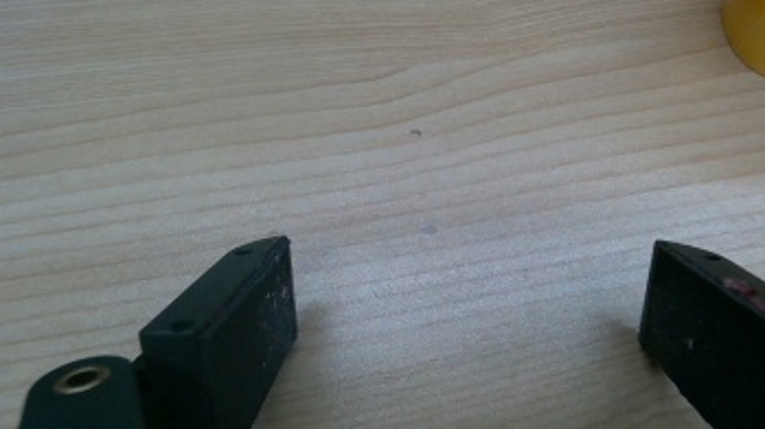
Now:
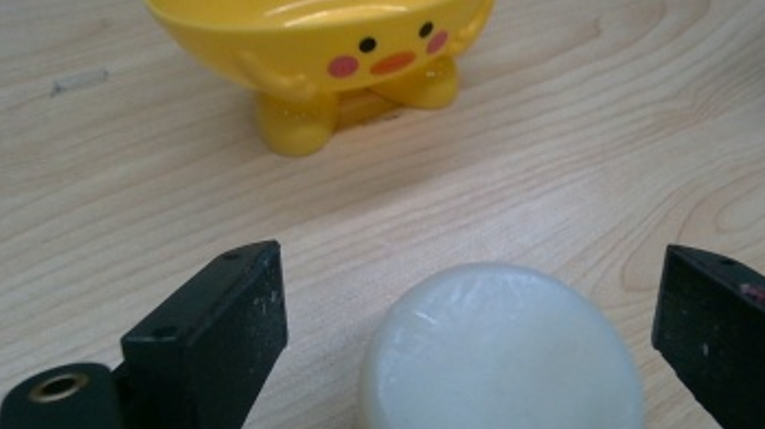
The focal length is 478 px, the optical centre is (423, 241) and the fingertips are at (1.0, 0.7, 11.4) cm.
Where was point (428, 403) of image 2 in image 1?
out of view
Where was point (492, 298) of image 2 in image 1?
out of view
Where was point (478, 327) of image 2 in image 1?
out of view
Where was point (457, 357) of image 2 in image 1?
out of view
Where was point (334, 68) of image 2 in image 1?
out of view
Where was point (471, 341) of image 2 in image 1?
out of view
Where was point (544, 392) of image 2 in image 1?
out of view
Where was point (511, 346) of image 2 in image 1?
out of view
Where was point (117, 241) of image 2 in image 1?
[579, 134]
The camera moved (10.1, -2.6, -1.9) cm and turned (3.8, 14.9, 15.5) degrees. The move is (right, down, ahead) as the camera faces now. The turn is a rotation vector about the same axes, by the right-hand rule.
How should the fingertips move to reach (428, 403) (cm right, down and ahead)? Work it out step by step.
Match in image 1: out of view, so can't triangulate
Estimated depth ≈ 10.4 cm
Right of the camera = (x - centre x) · depth / focal length = (428 - 423) · 10.4 / 478 = 0.1 cm
Down from the camera = (y - centre y) · depth / focal length = (403 - 241) · 10.4 / 478 = 3.5 cm
From the fingertips = (right, down, depth) - fingertips = (0.1, 3.5, 10.4) - (1.0, 0.7, 11.4) = (-0.9, 2.8, -1.0) cm
Would closing now pinch that exact spot? no
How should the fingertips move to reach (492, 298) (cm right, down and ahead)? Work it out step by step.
Match in image 1: out of view, so can't triangulate
Estimated depth ≈ 11.9 cm
Right of the camera = (x - centre x) · depth / focal length = (492 - 423) · 11.9 / 478 = 1.7 cm
Down from the camera = (y - centre y) · depth / focal length = (298 - 241) · 11.9 / 478 = 1.4 cm
From the fingertips = (right, down, depth) - fingertips = (1.7, 1.4, 11.9) - (1.0, 0.7, 11.4) = (0.7, 0.7, 0.5) cm
Would closing now pinch that exact spot? yes
